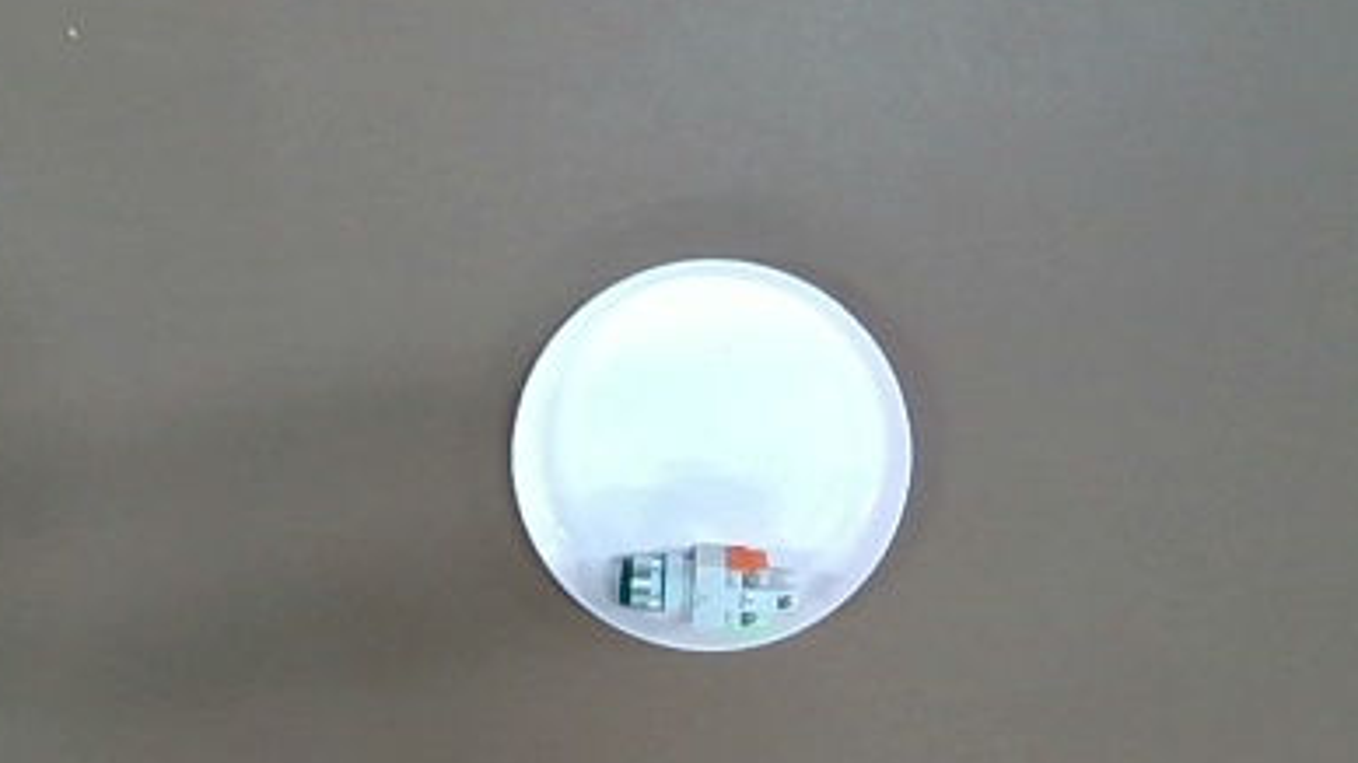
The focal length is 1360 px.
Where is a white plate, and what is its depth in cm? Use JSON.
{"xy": [715, 449], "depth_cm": 64.3}
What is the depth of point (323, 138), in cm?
63.1
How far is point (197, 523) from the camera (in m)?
0.658
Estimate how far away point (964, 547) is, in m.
0.649
